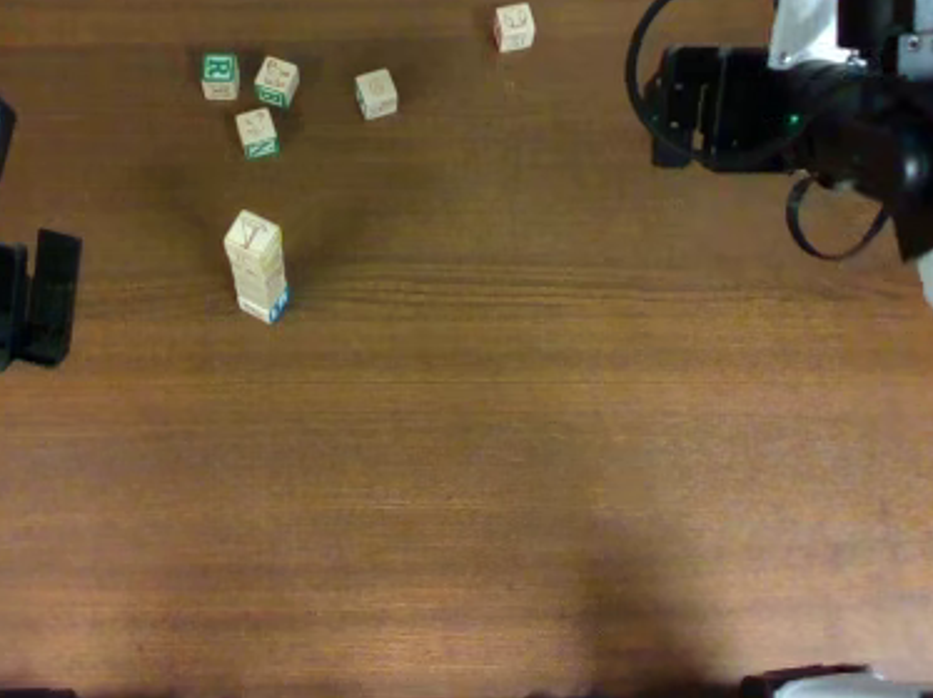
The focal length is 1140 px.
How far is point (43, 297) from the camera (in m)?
0.56
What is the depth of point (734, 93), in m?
0.61
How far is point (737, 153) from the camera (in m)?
0.62
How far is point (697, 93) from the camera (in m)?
0.63
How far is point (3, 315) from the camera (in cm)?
53.7
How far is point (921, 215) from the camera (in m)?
0.47
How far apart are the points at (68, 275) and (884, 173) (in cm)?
37.2
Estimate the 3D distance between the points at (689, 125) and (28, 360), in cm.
37.3
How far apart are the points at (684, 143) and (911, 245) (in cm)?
17.9
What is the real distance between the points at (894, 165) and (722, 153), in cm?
15.7
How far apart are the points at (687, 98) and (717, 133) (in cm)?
2.8
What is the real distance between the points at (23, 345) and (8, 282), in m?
0.04
